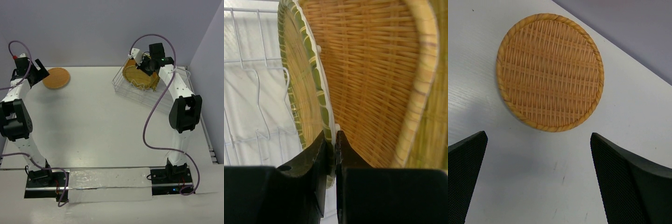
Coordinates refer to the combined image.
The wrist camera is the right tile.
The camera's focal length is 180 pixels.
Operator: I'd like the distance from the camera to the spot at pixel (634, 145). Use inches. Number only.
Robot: 14.8
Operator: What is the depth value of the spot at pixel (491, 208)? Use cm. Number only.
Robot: 25.4
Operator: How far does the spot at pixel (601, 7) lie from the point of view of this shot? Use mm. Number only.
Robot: 290
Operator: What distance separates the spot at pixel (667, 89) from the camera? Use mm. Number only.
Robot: 421
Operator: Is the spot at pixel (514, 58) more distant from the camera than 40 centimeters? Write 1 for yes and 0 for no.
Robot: 0
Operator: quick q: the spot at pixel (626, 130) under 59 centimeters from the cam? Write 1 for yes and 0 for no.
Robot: 1
